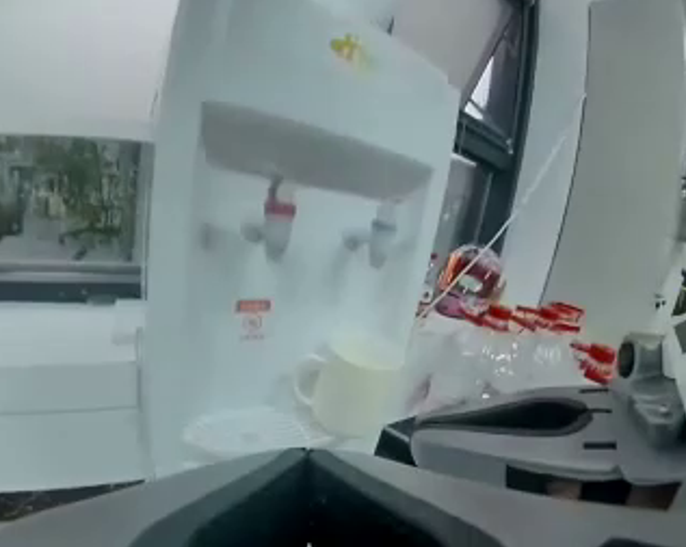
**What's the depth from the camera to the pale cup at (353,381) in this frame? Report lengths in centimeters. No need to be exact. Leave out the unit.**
31

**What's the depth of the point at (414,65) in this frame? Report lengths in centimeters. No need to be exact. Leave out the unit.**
29

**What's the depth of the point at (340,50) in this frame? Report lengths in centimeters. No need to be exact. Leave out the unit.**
25

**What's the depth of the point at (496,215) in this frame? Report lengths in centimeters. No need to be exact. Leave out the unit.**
151

